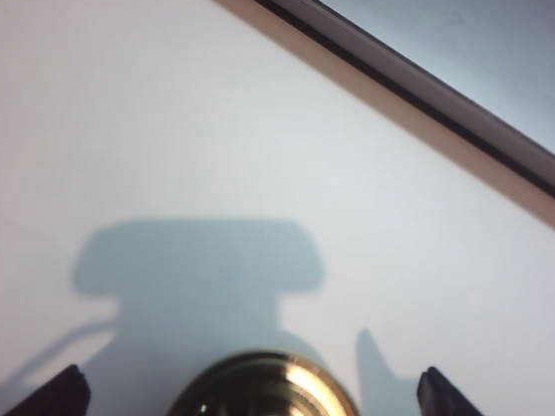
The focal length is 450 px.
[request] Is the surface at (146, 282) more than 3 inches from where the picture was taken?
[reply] Yes.
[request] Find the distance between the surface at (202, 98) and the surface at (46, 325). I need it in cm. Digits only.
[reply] 9.9
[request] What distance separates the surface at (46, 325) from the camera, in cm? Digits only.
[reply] 15.4
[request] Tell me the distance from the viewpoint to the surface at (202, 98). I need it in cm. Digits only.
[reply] 18.1
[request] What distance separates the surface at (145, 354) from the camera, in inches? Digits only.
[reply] 6.0
